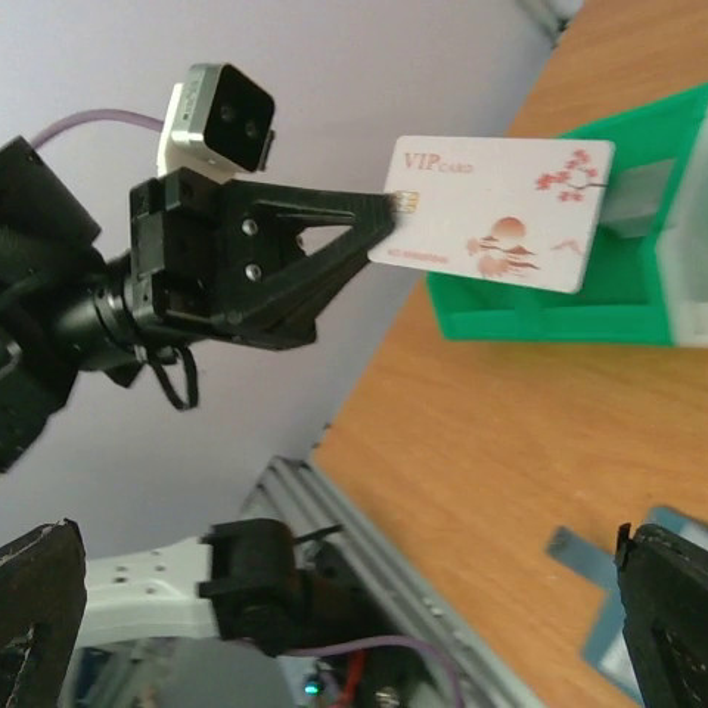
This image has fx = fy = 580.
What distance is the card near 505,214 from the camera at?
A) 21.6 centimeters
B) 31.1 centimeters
A
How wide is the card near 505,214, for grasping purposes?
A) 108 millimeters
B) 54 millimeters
B
